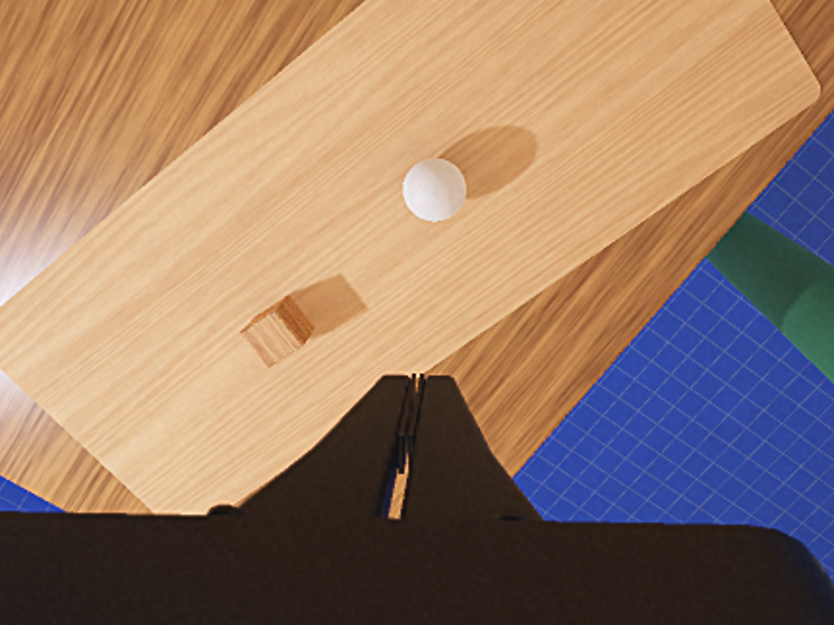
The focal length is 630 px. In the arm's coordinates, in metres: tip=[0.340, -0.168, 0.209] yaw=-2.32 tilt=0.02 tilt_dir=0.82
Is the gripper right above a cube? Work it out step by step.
Cube: pixel (277, 331)
Spot straight below the gripper: (471, 166)
Error right in the picture ~ -0.124 m
Error up in the picture ~ -0.109 m
Picture right, in the arm's axes = (cos(yaw), sin(yaw)) = (cos(-2.32), sin(-2.32)) = (-0.681, -0.732)
Picture up, in the arm's axes = (-sin(yaw), cos(yaw)) = (0.732, -0.681)
Move = error right * picture right + error up * picture up = -0.124 * (-0.681, -0.732) + (-0.109) * (0.732, -0.681) = (0.005, 0.165) m
New position = tip + move = (0.340, -0.168) + (0.005, 0.165) = (0.345, -0.003) m
Distance to move = sqrt(0.005**2 + 0.165**2) = 0.165 m
Lined up (within 0.02 m)? 0.165 >= 0.02, so no
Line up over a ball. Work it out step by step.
Ball: pixel (434, 190)
Spot straight below the gripper: (471, 166)
Error right in the picture ~ -0.020 m
Error up in the picture ~ -0.009 m
Picture right, in the arm's axes = (cos(yaw), sin(yaw)) = (cos(-2.32), sin(-2.32)) = (-0.681, -0.732)
Picture up, in the arm's axes = (-sin(yaw), cos(yaw)) = (0.732, -0.681)
Move = error right * picture right + error up * picture up = -0.020 * (-0.681, -0.732) + (-0.009) * (0.732, -0.681) = (0.007, 0.021) m
New position = tip + move = (0.340, -0.168) + (0.007, 0.021) = (0.347, -0.147) m
Distance to move = sqrt(0.007**2 + 0.021**2) = 0.022 m
Already lined up (within 0.02 m)? 0.022 >= 0.02, so no
